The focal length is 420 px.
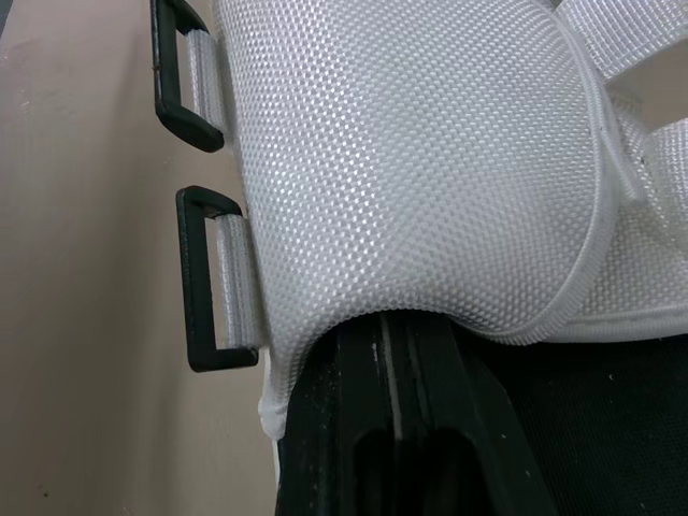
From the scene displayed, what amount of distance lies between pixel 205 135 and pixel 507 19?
2.81 inches

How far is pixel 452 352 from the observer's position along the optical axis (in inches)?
2.48

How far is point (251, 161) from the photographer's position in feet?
0.278

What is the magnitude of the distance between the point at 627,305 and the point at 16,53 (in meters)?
0.260

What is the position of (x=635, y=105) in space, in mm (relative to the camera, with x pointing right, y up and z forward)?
(73, 39, 105)

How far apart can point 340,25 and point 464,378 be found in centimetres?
7.0

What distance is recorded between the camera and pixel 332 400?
0.060 m

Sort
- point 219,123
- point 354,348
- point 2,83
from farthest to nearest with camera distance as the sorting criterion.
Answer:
point 2,83, point 219,123, point 354,348

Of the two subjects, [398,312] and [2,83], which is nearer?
[398,312]

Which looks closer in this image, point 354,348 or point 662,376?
point 354,348

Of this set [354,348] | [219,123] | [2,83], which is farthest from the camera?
[2,83]

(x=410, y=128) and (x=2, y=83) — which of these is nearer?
(x=410, y=128)

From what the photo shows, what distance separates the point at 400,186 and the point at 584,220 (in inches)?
1.51

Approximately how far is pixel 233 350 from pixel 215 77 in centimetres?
6.3

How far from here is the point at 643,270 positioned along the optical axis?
9.3 cm

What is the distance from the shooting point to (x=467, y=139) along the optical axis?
77 mm

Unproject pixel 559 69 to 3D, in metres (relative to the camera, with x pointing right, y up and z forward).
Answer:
(0.048, 0.042, 0.093)

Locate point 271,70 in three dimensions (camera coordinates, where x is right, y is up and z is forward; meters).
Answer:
(-0.015, 0.038, 0.085)

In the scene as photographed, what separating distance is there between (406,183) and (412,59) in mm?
29

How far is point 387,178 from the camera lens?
7.1 cm

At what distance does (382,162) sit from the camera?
0.072m

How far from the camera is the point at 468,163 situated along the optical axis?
0.075m

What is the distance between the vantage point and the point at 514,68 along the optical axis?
8.9 centimetres
